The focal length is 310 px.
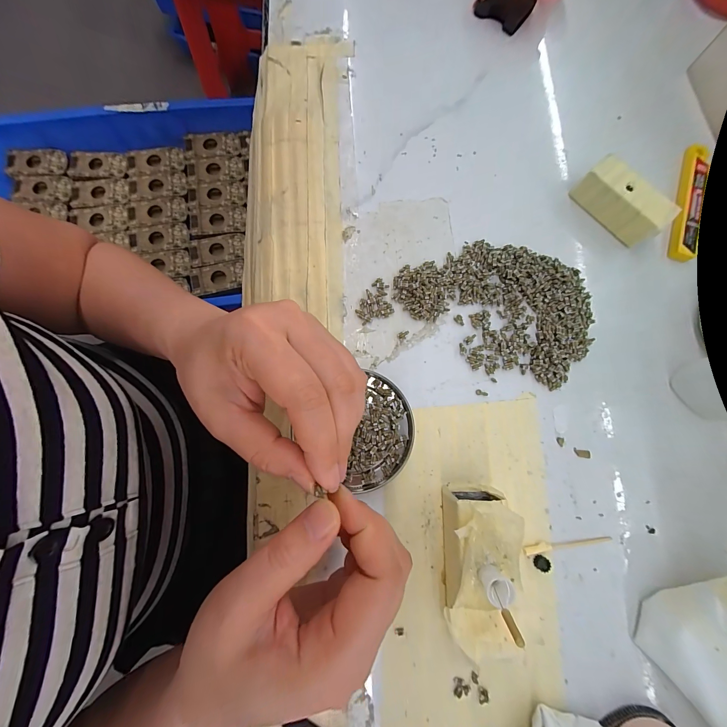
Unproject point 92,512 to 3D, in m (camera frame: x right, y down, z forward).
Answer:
(-0.156, 0.086, 0.177)

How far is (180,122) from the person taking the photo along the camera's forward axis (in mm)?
539

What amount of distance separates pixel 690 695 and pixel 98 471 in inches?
14.66

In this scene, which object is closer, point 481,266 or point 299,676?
point 299,676

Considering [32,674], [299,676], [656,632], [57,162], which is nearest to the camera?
[299,676]

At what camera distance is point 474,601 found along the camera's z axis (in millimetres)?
167

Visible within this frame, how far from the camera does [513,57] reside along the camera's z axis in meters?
0.275

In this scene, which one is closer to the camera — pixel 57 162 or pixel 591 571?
pixel 591 571

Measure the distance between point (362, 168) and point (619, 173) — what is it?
0.190 metres

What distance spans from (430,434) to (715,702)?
21.4 cm

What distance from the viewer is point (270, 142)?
9.62 inches

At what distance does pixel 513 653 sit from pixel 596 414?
0.513 feet

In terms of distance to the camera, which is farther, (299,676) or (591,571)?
(591,571)

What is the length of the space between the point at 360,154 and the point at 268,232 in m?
0.102

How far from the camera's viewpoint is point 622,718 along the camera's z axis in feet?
0.597

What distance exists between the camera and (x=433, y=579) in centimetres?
19.7

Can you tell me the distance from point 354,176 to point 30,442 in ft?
0.875

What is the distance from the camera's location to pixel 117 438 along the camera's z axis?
19.5cm

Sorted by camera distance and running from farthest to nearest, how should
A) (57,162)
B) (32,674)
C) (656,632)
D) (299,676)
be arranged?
(57,162) → (656,632) → (32,674) → (299,676)

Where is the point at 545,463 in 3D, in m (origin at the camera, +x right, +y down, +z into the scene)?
(0.125, 0.069, 0.212)

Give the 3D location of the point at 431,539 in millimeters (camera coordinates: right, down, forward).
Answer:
(44, 115, 201)

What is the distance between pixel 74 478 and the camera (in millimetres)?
170

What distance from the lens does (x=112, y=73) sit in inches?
49.84
